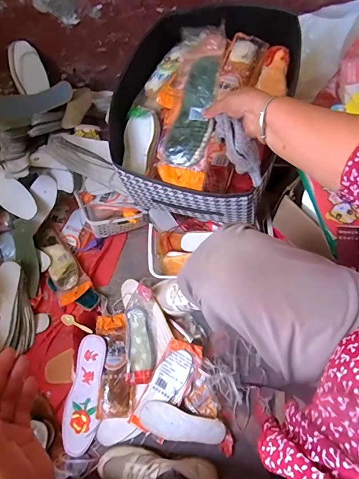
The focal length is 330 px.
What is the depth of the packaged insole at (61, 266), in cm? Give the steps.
Edges: (48, 226), (76, 300)
Actual span parallel to the image plane: about 20.8 cm
Span in pixels = sqrt((76 - 48)^2 + (300 - 226)^2) = 79 px
Depth = focal length * actual span / span in pixels = 330 * 20.8 / 79 = 86.9 cm
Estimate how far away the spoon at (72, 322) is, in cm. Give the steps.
Edges: (63, 314), (90, 334)
Actual span parallel to the image plane: about 8.3 cm
Span in pixels = sqrt((90 - 63)^2 + (334 - 314)^2) = 34 px
Depth = focal length * actual span / span in pixels = 330 * 8.3 / 34 = 80.6 cm
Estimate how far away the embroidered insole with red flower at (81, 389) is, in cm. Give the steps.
Edges: (90, 334), (77, 457)
Actual span parallel to the image plane: about 28.2 cm
Span in pixels = sqrt((90 - 77)^2 + (457 - 334)^2) = 124 px
Depth = focal length * actual span / span in pixels = 330 * 28.2 / 124 = 75.0 cm
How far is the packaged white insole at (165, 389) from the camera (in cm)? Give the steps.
Edges: (190, 344), (144, 432)
Actual span parallel to the image plane: about 22.3 cm
Span in pixels = sqrt((190 - 144)^2 + (432 - 344)^2) = 99 px
Depth = focal length * actual span / span in pixels = 330 * 22.3 / 99 = 74.3 cm
